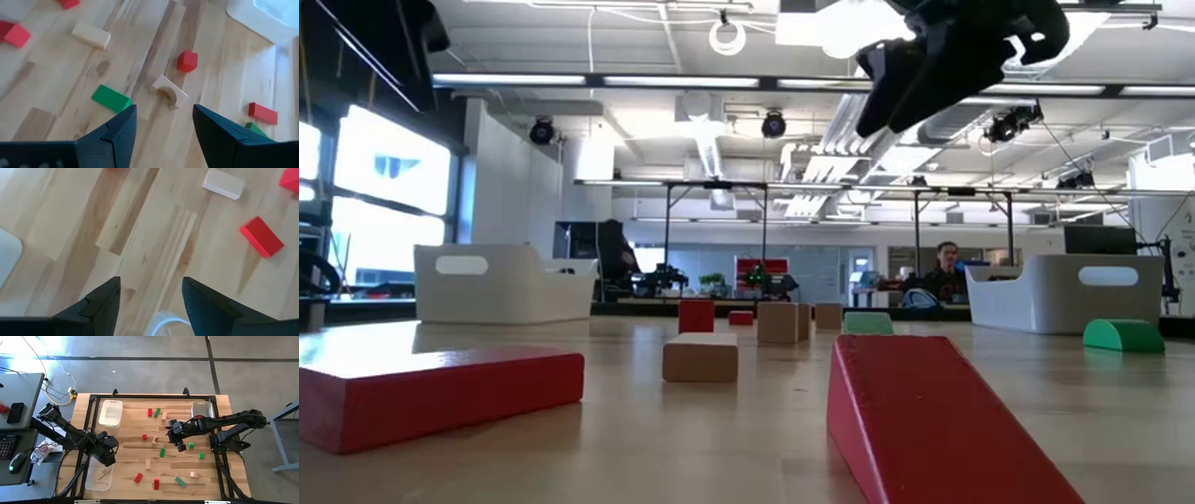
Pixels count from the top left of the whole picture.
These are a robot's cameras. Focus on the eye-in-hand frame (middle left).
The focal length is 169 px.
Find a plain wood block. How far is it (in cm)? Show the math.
Location: (222, 184)
Endpoints: (205, 176), (242, 191)
Apparent span = √((242 - 205)² + (191 - 176)²) = 40 px
Real span ≈ 6.3 cm
Distance from the camera = focal length · real span / apparent span = 169 · 6.3 / 40 = 26.6 cm
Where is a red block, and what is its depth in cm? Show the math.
Location: (261, 237)
Endpoints: (247, 222), (275, 253)
Apparent span = √((275 - 247)² + (253 - 222)²) = 42 px
Real span ≈ 6.2 cm
Distance from the camera = focal length · real span / apparent span = 169 · 6.2 / 42 = 24.9 cm
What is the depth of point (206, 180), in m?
0.266
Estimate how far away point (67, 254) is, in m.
0.266
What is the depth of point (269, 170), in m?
0.283
